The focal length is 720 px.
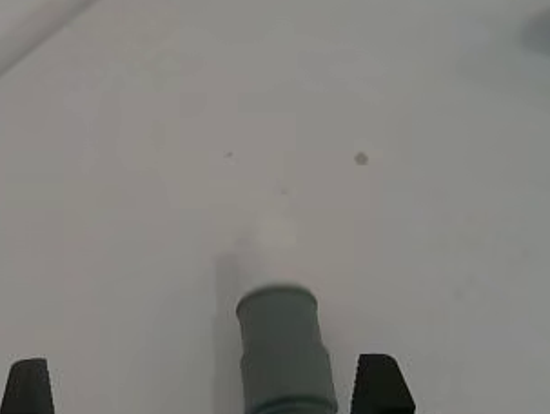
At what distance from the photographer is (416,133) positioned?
0.952 feet

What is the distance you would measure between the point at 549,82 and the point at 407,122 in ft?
0.188

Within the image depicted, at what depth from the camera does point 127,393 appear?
0.744ft

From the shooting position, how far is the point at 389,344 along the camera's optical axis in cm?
23.1

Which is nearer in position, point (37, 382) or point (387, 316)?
point (37, 382)

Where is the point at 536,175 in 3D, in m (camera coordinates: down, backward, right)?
(-0.010, -0.273, 0.092)

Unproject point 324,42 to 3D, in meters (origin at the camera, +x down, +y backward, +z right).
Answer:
(-0.070, -0.326, 0.020)

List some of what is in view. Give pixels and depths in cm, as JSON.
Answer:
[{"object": "narrow cuff", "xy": [280, 324], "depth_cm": 19.9}]

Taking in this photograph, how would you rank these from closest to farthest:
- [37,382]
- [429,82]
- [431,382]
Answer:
[37,382] < [431,382] < [429,82]

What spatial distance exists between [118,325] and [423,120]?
14.3 cm

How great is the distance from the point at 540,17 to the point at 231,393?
0.211 metres

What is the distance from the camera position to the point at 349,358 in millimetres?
228

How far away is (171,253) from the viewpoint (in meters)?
0.262

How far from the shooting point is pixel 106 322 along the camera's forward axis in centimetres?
24.6

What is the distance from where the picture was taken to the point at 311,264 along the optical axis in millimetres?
254

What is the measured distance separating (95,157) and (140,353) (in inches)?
3.84

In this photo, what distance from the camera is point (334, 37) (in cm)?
32.8
